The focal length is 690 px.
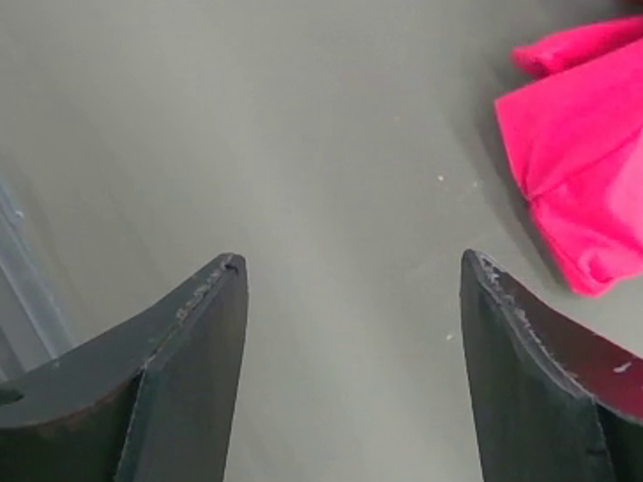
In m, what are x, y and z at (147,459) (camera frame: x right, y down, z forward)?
(-0.020, 0.025, 0.083)

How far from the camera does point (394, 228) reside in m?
0.402

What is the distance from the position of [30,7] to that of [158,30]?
0.077 metres

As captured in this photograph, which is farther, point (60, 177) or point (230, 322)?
point (60, 177)

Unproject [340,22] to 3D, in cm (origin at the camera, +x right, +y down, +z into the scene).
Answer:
(1.2, -13.8, 42.3)

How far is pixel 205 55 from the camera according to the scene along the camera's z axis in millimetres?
411

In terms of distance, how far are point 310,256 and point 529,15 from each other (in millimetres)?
216

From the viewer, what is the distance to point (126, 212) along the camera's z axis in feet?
1.277

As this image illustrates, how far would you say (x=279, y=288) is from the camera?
0.389 metres

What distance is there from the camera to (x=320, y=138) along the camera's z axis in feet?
1.337

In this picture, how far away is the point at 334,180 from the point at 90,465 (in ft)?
1.126

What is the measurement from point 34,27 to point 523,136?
298 mm

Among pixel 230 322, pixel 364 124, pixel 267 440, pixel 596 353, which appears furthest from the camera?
pixel 364 124

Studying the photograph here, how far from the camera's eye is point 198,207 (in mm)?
393

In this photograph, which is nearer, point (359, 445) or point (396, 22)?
point (359, 445)

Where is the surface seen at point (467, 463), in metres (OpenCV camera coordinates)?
(0.079, 0.120, 0.381)

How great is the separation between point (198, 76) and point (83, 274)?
0.131 m

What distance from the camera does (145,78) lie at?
1.329 feet

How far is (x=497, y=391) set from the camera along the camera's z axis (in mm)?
111

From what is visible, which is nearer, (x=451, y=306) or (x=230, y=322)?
(x=230, y=322)

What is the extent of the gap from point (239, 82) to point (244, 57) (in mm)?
17

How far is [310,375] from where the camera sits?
38.2cm

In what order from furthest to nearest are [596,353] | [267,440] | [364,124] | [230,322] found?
[364,124], [267,440], [230,322], [596,353]
